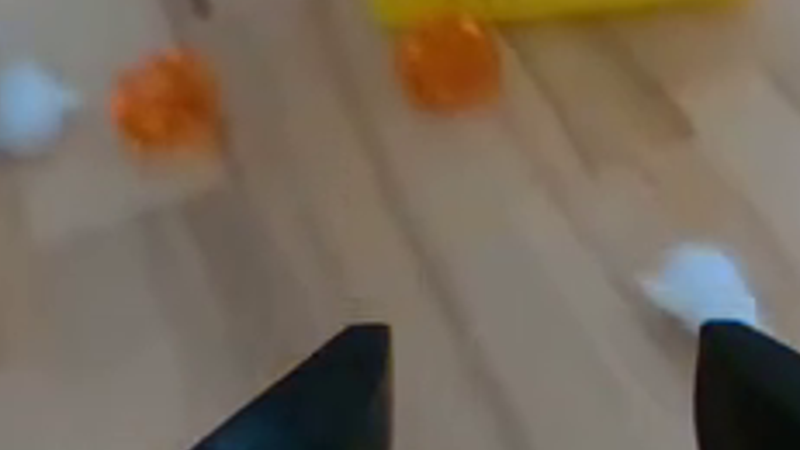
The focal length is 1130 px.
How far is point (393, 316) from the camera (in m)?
0.215
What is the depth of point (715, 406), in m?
0.098
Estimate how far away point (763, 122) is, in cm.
24.4
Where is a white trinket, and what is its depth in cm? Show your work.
Position in the image: (704, 285)
Edge pixels: (642, 291), (749, 285)
Size in the image = sqrt((749 - 642)^2 + (291 - 285)^2) = 107 px
True size: about 1.9 cm
Distance = focal length * true size / size in the image = 1130 * 1.9 / 107 = 20.1 cm
